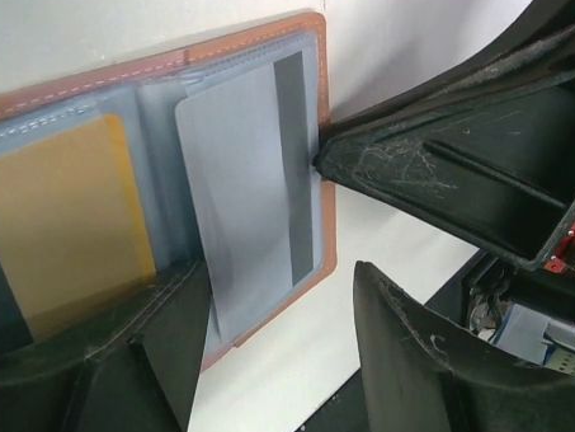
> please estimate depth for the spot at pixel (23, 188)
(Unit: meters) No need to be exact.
0.11 m.
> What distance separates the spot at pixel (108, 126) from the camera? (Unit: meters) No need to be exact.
0.12 m.
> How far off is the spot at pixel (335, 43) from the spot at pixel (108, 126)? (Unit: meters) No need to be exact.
0.09 m.
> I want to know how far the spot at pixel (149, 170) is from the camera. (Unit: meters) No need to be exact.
0.13 m.
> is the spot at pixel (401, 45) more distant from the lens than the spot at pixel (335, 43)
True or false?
True.
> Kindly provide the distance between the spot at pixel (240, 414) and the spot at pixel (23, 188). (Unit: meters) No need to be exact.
0.13 m.
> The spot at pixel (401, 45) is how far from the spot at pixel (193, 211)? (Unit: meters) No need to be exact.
0.12 m.
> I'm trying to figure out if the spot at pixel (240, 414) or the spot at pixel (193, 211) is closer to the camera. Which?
The spot at pixel (193, 211).
